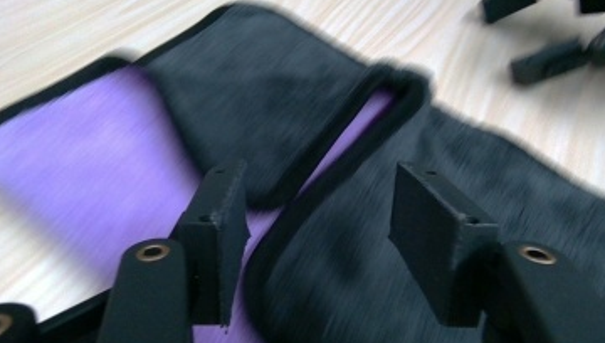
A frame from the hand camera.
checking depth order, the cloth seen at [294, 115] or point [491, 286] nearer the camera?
point [491, 286]
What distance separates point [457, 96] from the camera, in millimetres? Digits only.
246
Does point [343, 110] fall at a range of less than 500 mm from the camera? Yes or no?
Yes.
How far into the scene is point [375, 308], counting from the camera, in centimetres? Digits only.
14.5
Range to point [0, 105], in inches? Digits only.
7.2
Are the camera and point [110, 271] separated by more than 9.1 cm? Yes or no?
Yes.
